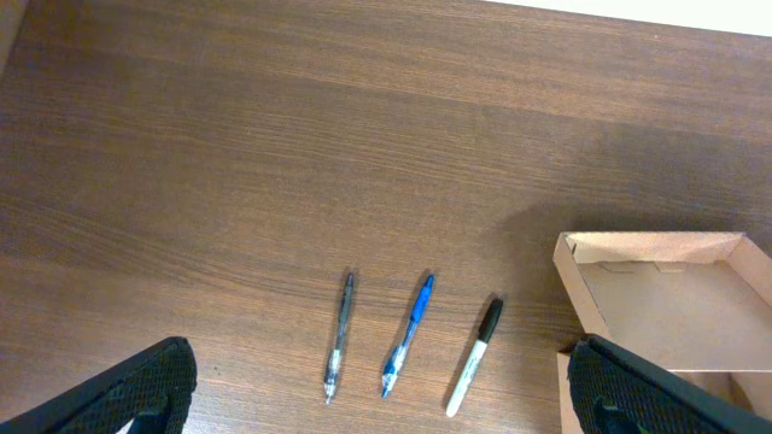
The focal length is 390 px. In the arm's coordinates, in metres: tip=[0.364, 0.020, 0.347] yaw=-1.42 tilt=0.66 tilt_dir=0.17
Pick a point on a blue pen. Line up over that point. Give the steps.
Blue pen: at (392, 368)
Where the gripper would land: (388, 309)
Offset right in the image ≈ 0.005 m
Offset up in the image ≈ -0.063 m
Image right, in the arm's axes = (cos(yaw), sin(yaw)) = (cos(-1.42), sin(-1.42)) = (0.150, -0.989)
Image up, in the arm's axes = (-sin(yaw), cos(yaw)) = (0.989, 0.150)
Move = offset right × image right + offset up × image up = 0.005 × (0.150, -0.989) + (-0.063) × (0.989, 0.150) = (-0.062, -0.014) m
Goal = tip + move = (0.364, 0.020) + (-0.062, -0.014) = (0.302, 0.006) m
Distance to move = √((-0.062)² + (-0.014)²) = 0.064 m
Lined up already (within 0.02 m)? 0.064 ≥ 0.02, so no
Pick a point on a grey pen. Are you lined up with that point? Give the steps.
Grey pen: at (335, 355)
Where the gripper would land: (388, 309)
Offset right in the image ≈ -0.058 m
Offset up in the image ≈ -0.050 m
Image right, in the arm's axes = (cos(yaw), sin(yaw)) = (cos(-1.42), sin(-1.42)) = (0.150, -0.989)
Image up, in the arm's axes = (-sin(yaw), cos(yaw)) = (0.989, 0.150)
Move = offset right × image right + offset up × image up = -0.058 × (0.150, -0.989) + (-0.050) × (0.989, 0.150) = (-0.058, 0.050) m
Goal = tip + move = (0.364, 0.020) + (-0.058, 0.050) = (0.306, 0.070) m
Distance to move = √((-0.058)² + 0.050²) = 0.077 m
Lined up (within 0.02 m)? 0.077 ≥ 0.02, so no
